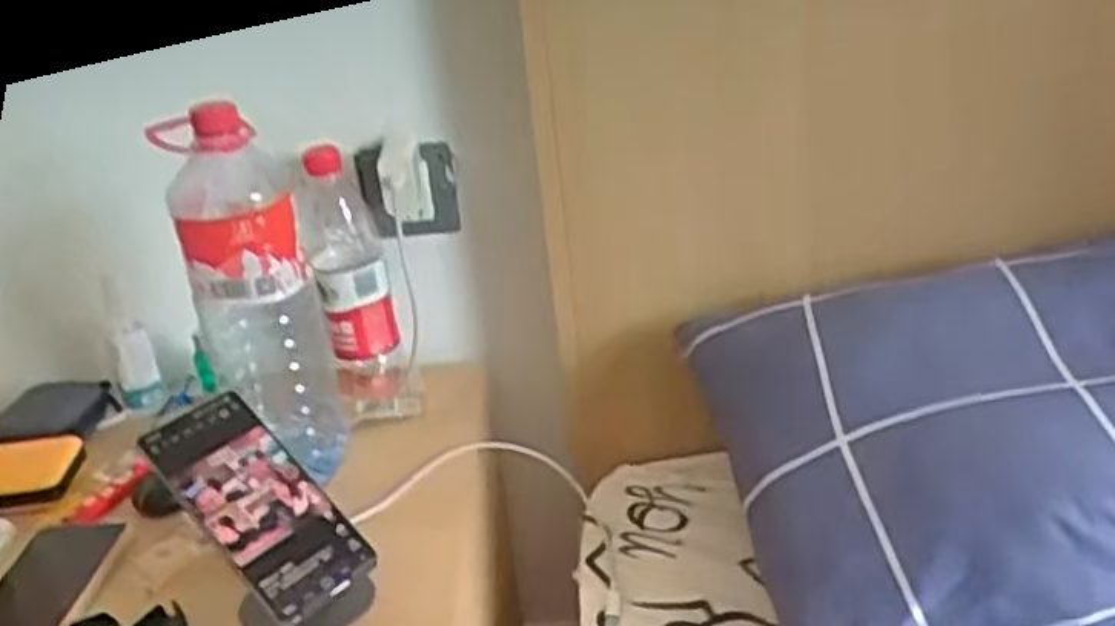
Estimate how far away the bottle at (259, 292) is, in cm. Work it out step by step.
Opposite edges: (216, 100), (319, 484)
True size ≈ 32.4 cm
Size in pixels = √((319 − 216)² + (484 − 100)²) = 398 px
Focal length ≈ 1040 px
Depth = focal length × true size ÷ size in pixels = 1040 × 32.4 ÷ 398 = 84.7 cm
